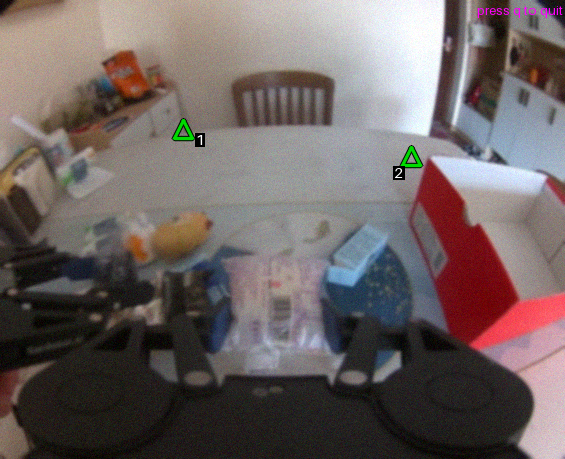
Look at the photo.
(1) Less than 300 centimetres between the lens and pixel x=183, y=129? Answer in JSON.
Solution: {"result": true}
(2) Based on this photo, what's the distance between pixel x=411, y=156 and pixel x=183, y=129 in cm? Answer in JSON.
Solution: {"result_cm": 113.5}
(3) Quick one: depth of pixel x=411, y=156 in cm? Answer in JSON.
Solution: {"result_cm": 48.6}
